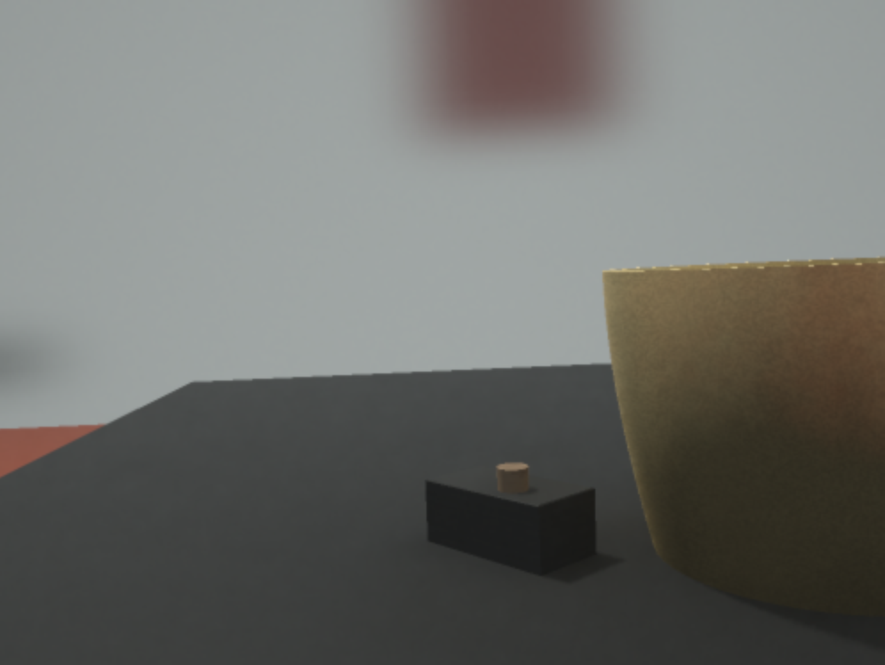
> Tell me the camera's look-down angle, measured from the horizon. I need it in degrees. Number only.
4
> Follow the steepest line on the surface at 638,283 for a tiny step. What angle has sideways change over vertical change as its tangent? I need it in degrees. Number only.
2
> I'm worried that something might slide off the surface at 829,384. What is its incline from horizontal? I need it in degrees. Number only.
83
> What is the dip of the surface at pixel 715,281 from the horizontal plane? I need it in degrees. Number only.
88
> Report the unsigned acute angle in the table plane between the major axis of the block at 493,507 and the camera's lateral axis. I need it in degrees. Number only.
48
